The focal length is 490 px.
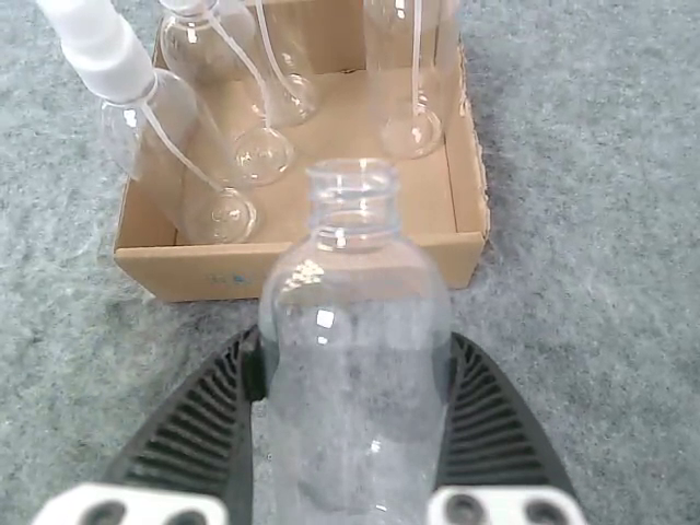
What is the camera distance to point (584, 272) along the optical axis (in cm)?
25.0

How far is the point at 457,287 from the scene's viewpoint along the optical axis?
9.62 inches

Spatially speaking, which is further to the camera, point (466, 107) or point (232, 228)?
point (232, 228)

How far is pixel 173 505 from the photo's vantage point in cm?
7.4

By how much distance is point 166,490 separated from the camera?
8.0 centimetres

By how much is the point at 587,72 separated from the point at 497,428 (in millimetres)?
279

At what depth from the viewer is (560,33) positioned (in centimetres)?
31.8

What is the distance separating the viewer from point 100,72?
15.7cm

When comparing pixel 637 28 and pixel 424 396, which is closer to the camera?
pixel 424 396

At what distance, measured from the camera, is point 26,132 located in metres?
0.317

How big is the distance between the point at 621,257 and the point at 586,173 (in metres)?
0.053

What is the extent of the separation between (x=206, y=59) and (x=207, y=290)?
0.342 feet

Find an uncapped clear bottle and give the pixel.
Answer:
(356,275)

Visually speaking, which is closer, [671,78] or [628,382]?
[628,382]

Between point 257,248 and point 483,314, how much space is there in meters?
0.115

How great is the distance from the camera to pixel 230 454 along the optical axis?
0.091m

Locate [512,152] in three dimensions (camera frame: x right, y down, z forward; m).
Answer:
(0.087, -0.064, 0.284)

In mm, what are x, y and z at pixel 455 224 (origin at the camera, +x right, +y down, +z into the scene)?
(50, -21, 262)
